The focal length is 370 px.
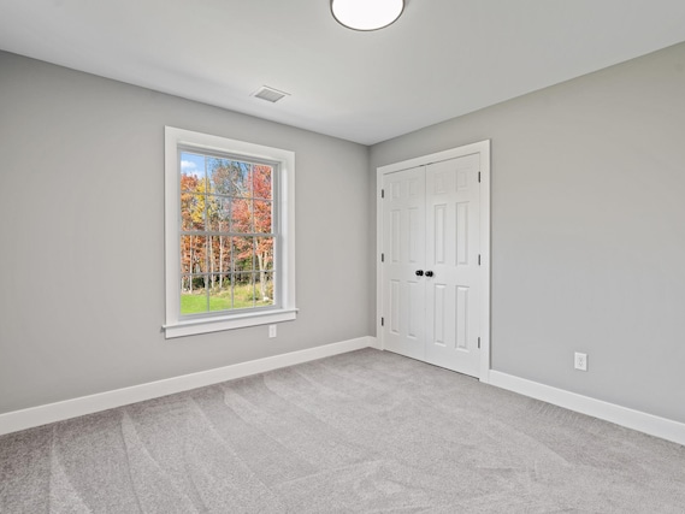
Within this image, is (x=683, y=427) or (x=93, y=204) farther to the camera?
(x=93, y=204)

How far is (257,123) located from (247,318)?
1.91 m

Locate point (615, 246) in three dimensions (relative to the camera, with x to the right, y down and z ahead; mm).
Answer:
(1952, -77, 2574)

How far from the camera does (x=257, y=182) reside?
3.81m

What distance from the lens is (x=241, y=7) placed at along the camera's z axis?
79.8 inches

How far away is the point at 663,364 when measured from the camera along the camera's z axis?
2.36 meters

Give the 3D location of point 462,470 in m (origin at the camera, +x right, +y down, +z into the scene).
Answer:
(0.67, 1.18, 2.02)

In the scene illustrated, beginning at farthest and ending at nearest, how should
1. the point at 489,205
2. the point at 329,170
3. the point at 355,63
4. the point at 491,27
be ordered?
the point at 329,170
the point at 489,205
the point at 355,63
the point at 491,27

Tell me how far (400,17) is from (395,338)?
10.6 ft

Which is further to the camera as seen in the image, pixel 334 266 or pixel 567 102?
pixel 334 266

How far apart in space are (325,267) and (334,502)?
2.65m

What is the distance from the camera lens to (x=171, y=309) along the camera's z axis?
315 cm

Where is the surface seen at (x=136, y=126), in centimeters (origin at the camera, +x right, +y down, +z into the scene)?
(-164, -104, 299)

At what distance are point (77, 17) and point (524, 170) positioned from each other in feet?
10.7

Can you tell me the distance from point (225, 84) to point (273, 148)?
0.89 metres

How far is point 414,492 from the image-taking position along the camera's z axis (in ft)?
6.03

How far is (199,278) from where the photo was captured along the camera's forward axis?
3.44 meters

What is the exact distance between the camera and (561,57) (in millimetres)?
2437

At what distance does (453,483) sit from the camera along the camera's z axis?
1.91m

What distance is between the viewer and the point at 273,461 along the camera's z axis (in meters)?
2.13

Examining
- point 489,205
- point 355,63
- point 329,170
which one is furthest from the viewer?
point 329,170

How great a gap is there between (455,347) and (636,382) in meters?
1.46

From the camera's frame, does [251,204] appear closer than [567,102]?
No
